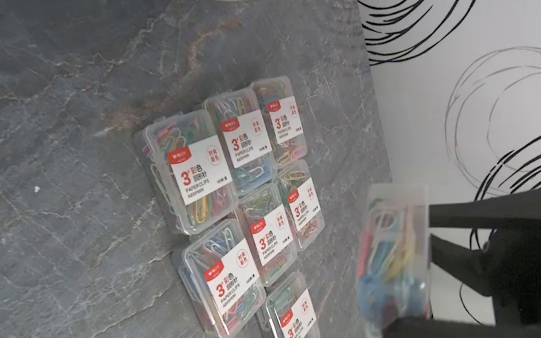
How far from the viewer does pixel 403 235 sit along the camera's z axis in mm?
143

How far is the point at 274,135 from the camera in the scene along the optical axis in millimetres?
336

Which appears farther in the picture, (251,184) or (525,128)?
(525,128)

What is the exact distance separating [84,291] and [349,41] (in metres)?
0.436

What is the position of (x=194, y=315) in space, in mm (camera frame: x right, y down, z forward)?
(-53, 99, 275)

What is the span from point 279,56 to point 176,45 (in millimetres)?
126

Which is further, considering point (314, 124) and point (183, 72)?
point (314, 124)

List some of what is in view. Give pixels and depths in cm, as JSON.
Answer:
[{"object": "held case", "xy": [393, 255], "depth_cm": 14.0}]

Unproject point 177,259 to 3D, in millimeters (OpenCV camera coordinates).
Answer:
(-62, 59, 269)

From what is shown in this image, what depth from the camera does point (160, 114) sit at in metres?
0.281

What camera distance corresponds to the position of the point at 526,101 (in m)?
0.522

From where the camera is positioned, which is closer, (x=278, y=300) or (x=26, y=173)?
(x=26, y=173)

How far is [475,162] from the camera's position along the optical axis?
57.7 centimetres

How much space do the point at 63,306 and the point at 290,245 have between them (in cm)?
17.7

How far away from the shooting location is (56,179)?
0.729 ft

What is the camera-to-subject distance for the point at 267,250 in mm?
307

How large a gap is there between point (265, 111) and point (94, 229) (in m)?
0.160

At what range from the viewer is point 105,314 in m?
0.229
